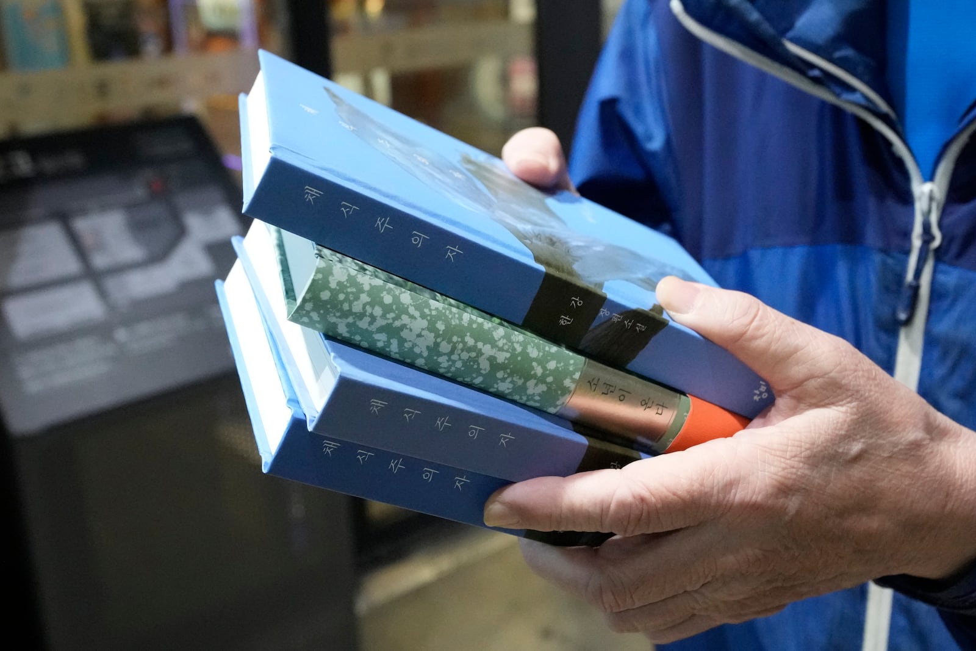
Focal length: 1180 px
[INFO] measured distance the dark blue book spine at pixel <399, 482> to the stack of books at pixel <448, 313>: 0.06 meters.
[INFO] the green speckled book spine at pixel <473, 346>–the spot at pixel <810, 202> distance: 0.21 meters.
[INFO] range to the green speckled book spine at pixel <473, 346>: 0.38 meters.
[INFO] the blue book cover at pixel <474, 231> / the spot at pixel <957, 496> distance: 0.21 meters.
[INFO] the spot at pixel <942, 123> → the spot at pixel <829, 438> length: 0.16 meters.
